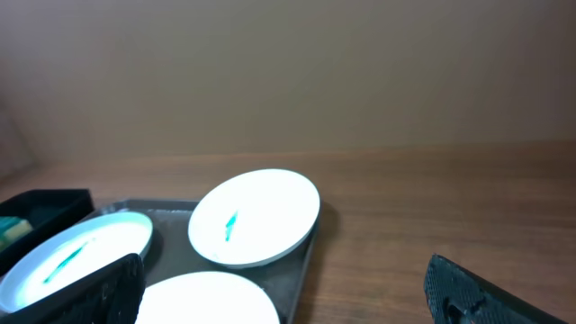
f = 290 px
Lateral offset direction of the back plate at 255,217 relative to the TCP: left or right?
left
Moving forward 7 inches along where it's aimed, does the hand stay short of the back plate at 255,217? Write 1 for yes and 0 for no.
1
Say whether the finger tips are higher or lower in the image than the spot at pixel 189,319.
higher
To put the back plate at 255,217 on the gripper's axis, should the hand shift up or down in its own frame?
down
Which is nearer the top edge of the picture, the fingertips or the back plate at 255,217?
the back plate at 255,217
